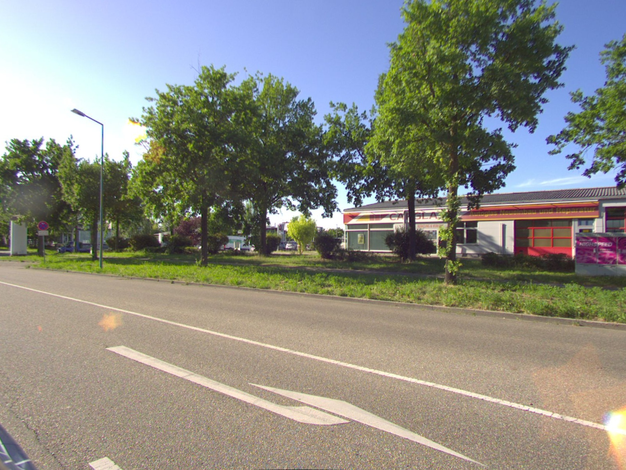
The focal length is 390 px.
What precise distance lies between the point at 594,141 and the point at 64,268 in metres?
28.7

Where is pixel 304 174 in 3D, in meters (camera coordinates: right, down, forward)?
(-0.54, -3.94, 26.17)

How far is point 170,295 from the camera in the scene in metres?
12.3

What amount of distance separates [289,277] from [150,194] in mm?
8930

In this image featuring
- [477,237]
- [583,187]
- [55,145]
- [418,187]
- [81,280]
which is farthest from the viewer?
[55,145]

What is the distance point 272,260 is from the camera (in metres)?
27.7

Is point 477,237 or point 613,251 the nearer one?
point 613,251

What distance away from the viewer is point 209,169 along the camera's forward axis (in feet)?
54.3

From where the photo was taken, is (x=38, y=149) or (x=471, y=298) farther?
(x=38, y=149)

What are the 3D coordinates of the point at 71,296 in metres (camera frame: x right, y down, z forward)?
(-7.36, 1.81, 11.65)

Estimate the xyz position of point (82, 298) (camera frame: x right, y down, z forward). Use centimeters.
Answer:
(-662, 177, 1100)

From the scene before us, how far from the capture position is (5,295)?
11718 millimetres

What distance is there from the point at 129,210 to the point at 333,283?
124ft

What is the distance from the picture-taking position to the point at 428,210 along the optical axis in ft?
106

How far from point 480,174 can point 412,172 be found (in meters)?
5.69

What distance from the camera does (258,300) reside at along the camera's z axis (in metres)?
11.4

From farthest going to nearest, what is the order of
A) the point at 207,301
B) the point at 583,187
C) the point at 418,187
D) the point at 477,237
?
the point at 583,187 > the point at 477,237 > the point at 418,187 > the point at 207,301

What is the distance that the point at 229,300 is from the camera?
1134cm

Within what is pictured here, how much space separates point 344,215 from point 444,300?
27.2m

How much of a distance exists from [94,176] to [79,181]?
5.27 feet

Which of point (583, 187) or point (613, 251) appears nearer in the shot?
point (613, 251)

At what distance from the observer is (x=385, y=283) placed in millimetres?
12473

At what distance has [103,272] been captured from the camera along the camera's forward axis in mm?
20425
